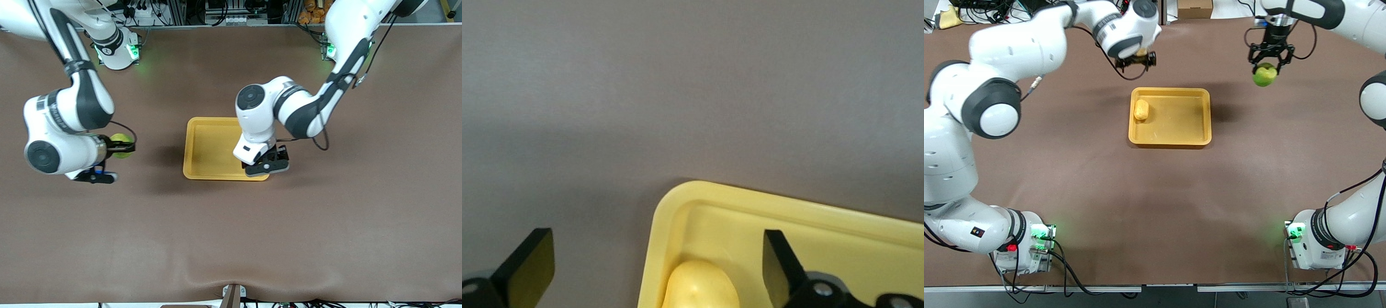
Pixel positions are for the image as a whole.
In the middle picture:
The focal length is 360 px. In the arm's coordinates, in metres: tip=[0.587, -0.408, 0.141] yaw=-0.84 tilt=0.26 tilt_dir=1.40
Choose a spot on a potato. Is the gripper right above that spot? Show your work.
Potato: pixel (699, 300)
Spot straight below the gripper: (698, 209)
Offset right in the image ~ 0.004 m
Offset up in the image ~ -0.061 m
Image right, in the arm's axes = (cos(yaw), sin(yaw)) = (cos(-0.84), sin(-0.84)) = (0.667, -0.745)
Image up, in the arm's axes = (-sin(yaw), cos(yaw)) = (0.745, 0.667)
Move = offset right * image right + offset up * image up = 0.004 * (0.667, -0.745) + (-0.061) * (0.745, 0.667) = (-0.043, -0.044) m
New position = tip + move = (0.587, -0.408) + (-0.043, -0.044) = (0.544, -0.452) m
Distance to move = sqrt((-0.043)**2 + (-0.044)**2) = 0.062 m
Lined up (within 0.02 m)? 0.062 >= 0.02, so no
